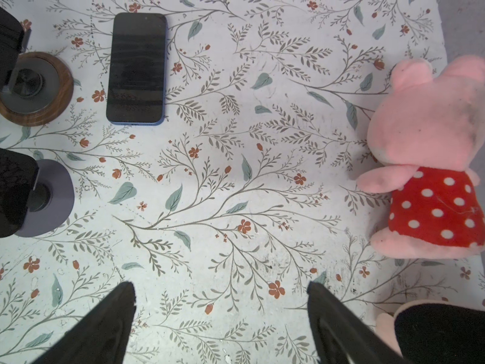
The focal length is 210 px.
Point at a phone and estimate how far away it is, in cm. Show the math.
Pixel: (139, 40)
Opposite edges: (109, 68), (165, 69)
Size in pixels = sqrt((165 - 109)^2 + (69 - 68)^2) = 56 px
Real size: about 7.1 cm
Distance from the camera = focal length * real size / size in pixels = 210 * 7.1 / 56 = 26.6 cm
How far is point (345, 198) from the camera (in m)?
0.259
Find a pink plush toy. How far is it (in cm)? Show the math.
Pixel: (427, 131)
Opposite edges: (422, 59), (423, 257)
Size in pixels = sqrt((423 - 422)^2 + (257 - 59)^2) = 198 px
Real size: about 19.1 cm
Distance from the camera = focal length * real size / size in pixels = 210 * 19.1 / 198 = 20.3 cm
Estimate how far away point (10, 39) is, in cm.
20.5
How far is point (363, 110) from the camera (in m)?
0.281
